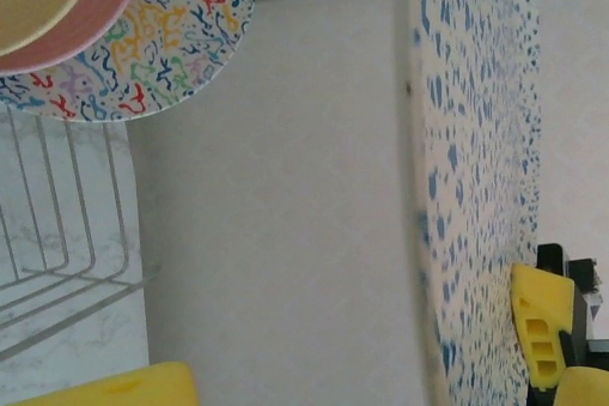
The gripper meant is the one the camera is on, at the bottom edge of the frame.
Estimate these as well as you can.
the floral plate seen at (x=171, y=42) lateral offset from jaws: 161 millimeters to the left
the floral plate seen at (x=171, y=42) offset from the gripper tips along pointing direction: 317 millimeters
